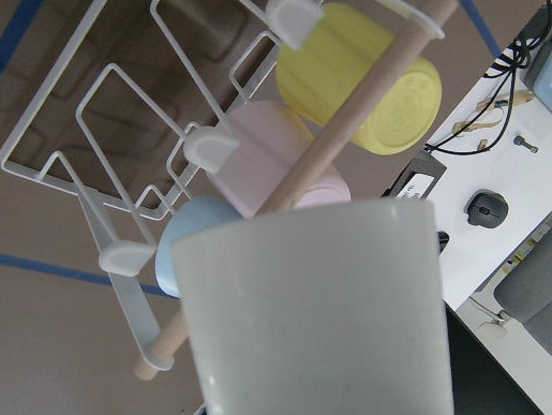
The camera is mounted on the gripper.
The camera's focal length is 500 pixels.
whether the spot at 109,144 is farther from the viewer than the spot at 360,218
Reply YES or NO.
YES
Of the spot at 388,69 and the spot at 9,217, which is a longer way from the camera?
The spot at 9,217
Between the spot at 388,69 and the spot at 9,217, how far is it?
29.8 cm
What is the distance between the camera and the spot at 244,18?
36.6 cm
